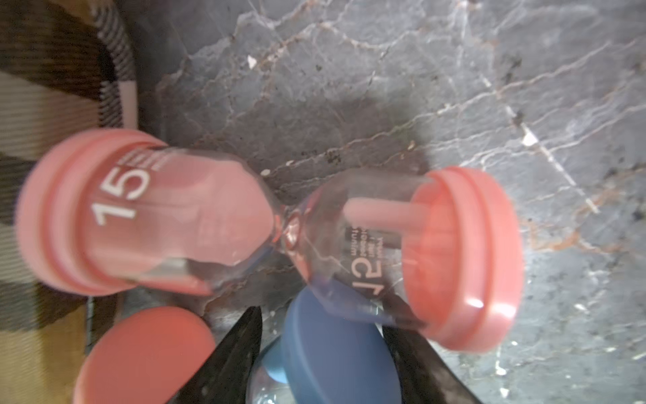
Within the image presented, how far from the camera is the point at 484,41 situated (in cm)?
6.6

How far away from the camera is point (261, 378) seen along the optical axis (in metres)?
0.085

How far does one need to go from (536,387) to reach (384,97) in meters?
0.133

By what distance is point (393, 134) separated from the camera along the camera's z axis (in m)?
0.075

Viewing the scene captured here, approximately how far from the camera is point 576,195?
0.076m

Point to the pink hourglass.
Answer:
(273, 224)

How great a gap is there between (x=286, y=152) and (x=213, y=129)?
1.04 inches

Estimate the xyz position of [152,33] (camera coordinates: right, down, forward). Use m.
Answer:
(-0.055, -0.048, 0.073)

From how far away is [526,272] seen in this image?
0.277 feet

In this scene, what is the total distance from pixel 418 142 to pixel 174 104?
0.084 m

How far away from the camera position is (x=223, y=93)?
0.076 meters

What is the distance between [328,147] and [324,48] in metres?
0.029

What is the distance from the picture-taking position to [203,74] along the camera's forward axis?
0.246ft

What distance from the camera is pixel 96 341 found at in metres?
0.088

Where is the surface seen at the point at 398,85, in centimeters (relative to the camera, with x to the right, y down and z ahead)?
(2.4, -3.2, 7.1)

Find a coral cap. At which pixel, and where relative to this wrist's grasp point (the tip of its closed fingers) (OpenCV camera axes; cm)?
(146, 357), offset (-6.3, 0.4, -1.4)
